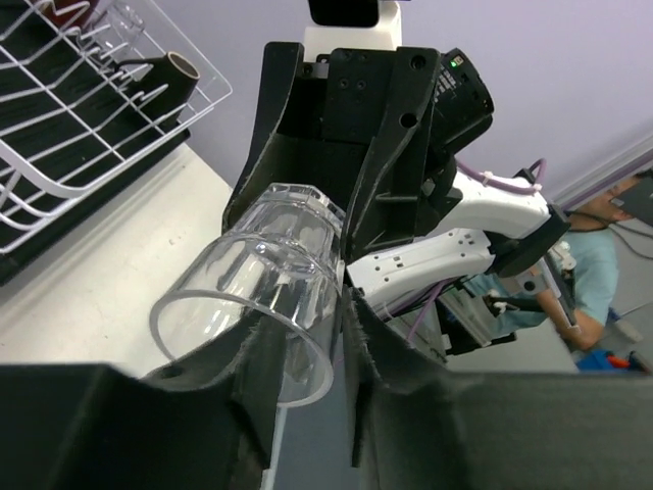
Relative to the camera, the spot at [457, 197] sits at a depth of 0.37 m.
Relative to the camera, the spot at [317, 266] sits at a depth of 0.15 m.
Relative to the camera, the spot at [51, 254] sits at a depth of 0.39 m.
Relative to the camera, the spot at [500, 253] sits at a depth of 0.52 m.
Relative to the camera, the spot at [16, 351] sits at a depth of 0.32 m.
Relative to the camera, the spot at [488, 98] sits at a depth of 0.27 m.
